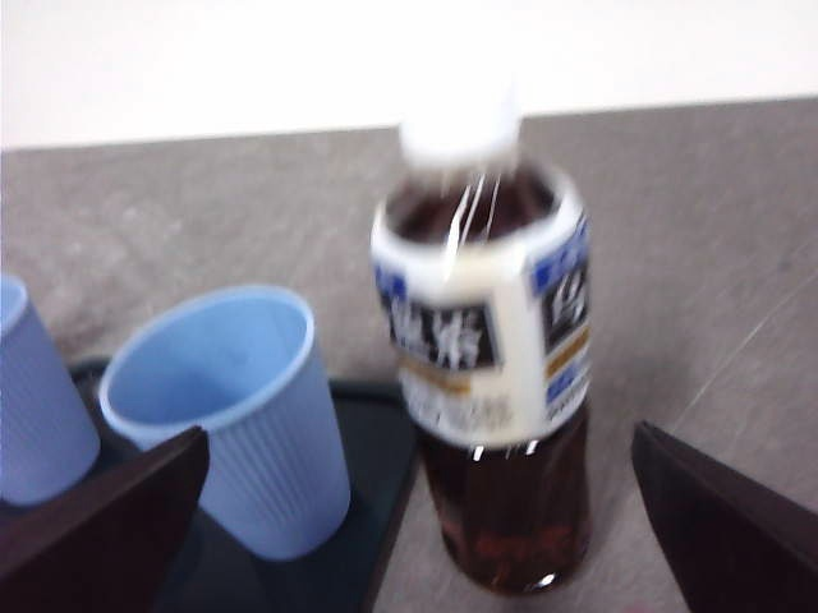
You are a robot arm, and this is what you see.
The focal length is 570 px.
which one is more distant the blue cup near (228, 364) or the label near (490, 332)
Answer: That would be the blue cup.
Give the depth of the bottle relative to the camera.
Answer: The bottle sits about 5.6 in away.
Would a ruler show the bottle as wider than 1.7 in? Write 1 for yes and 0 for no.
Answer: 1
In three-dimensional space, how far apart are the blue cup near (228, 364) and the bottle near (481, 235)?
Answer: About 6.3 in apart.
